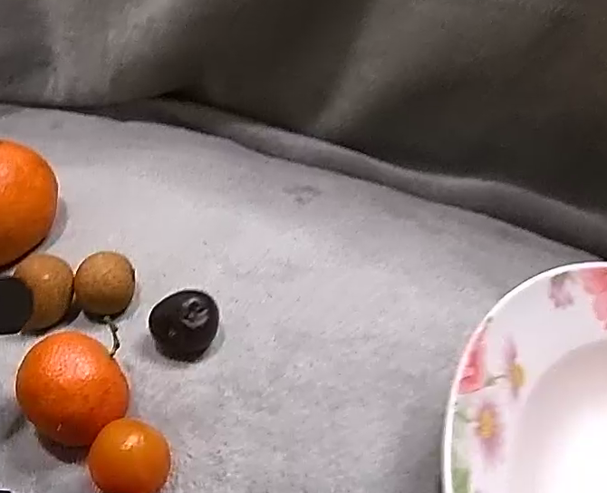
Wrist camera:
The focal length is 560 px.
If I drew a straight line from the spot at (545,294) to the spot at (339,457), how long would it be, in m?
0.092
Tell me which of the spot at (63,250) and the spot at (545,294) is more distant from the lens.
spot at (63,250)
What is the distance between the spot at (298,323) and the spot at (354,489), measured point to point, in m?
0.071
